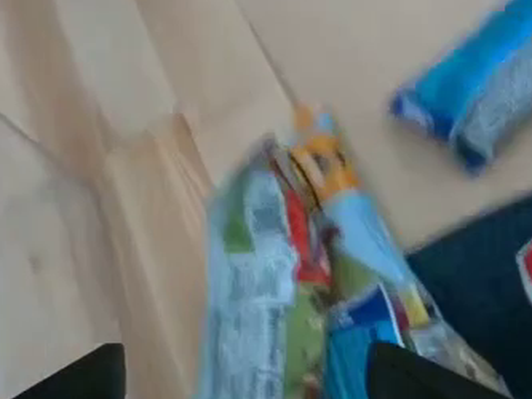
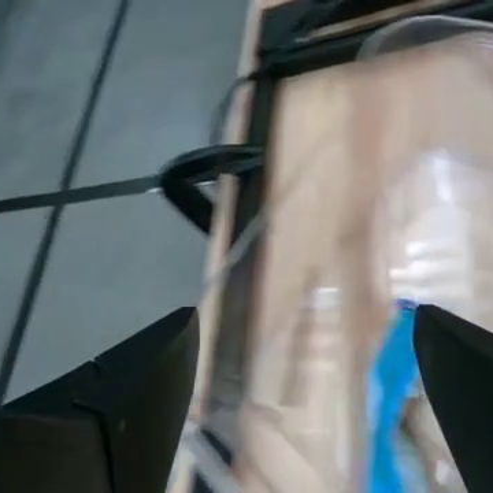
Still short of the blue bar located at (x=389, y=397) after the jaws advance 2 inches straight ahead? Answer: yes
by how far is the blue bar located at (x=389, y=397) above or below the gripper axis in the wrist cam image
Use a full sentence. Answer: In the gripper frame, the vertical correction needed to align with the blue bar located at (x=389, y=397) is 4.3 inches down.
